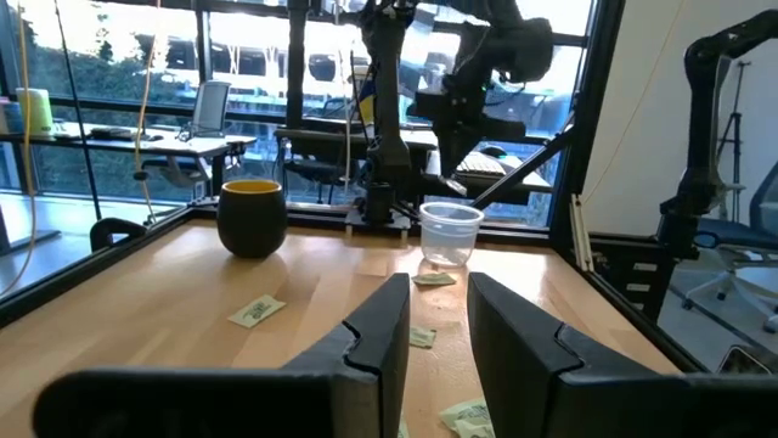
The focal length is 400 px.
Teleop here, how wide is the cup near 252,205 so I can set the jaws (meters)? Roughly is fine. About 0.10 m.
